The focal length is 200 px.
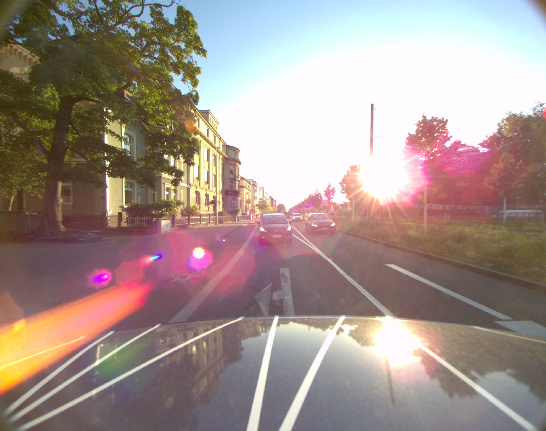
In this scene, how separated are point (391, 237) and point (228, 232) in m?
12.7

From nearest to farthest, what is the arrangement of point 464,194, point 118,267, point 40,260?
point 118,267 < point 40,260 < point 464,194

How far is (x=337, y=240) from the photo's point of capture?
1164 centimetres

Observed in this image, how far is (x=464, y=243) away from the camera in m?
8.12

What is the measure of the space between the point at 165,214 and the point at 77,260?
10.4 metres

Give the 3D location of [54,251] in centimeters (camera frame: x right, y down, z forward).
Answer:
(-871, 144, 803)

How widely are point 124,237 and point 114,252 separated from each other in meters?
5.06

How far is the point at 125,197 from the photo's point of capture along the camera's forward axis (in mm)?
17503

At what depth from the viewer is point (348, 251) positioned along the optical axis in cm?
831

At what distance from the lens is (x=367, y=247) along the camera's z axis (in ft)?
30.3

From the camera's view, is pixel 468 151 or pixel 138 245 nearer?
pixel 138 245

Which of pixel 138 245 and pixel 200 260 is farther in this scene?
pixel 138 245

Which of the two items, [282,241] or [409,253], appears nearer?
[409,253]

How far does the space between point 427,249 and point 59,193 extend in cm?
1643

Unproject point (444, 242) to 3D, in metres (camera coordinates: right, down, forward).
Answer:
(7.66, 1.20, 8.61)

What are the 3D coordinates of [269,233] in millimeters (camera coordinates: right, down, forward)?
(-153, 916, 9956)

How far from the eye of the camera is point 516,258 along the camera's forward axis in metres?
5.42

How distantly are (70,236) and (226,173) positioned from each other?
34708 millimetres

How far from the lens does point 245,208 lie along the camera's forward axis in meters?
63.0

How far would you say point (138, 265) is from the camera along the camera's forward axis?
657cm

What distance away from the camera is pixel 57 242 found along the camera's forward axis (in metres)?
9.06

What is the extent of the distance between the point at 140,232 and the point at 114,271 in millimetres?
8959

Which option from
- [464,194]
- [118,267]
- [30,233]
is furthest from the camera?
[464,194]
